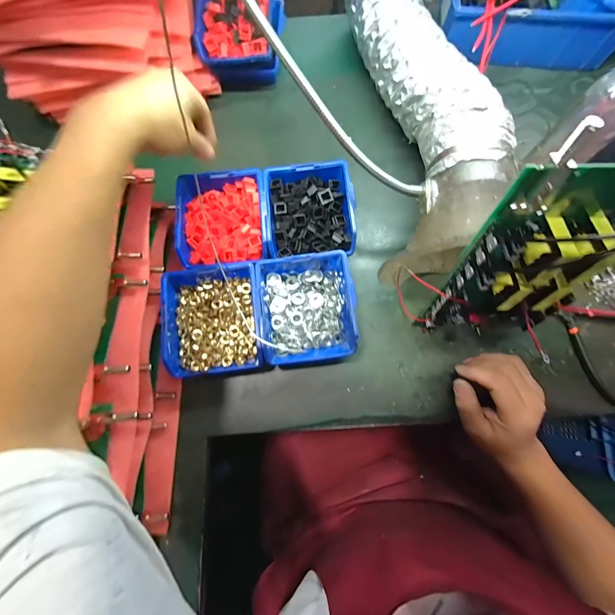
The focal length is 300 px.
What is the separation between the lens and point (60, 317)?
206 millimetres

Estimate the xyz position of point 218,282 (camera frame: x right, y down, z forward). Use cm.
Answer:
(-12.0, -3.4, 39.7)

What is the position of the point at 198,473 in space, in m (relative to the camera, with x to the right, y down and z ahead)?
(-0.140, 0.214, 0.380)

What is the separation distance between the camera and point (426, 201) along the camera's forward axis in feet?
1.197

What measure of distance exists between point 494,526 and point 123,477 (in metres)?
0.524

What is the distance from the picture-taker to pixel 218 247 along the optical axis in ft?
1.329

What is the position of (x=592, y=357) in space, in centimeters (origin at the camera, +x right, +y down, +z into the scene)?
(39.1, 6.8, 40.5)

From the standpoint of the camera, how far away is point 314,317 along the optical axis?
0.399 metres

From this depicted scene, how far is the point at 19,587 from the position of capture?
0.430 feet

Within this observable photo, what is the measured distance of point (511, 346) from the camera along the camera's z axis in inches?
16.28

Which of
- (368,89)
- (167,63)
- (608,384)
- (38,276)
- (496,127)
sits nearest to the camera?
(38,276)

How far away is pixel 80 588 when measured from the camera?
0.468 ft

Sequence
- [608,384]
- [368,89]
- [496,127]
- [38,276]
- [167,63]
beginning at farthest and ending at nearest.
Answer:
[368,89] > [167,63] > [608,384] > [496,127] > [38,276]

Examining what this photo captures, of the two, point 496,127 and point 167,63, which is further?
point 167,63

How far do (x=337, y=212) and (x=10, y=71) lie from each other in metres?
0.538

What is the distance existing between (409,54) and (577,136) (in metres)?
0.363

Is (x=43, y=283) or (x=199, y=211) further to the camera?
(x=199, y=211)

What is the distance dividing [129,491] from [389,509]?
1.295ft

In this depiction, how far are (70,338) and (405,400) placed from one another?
0.371m

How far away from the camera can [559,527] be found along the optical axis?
13.26 inches

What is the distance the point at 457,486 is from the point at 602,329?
0.348m

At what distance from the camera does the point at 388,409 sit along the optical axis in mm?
399

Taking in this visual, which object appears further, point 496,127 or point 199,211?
point 199,211
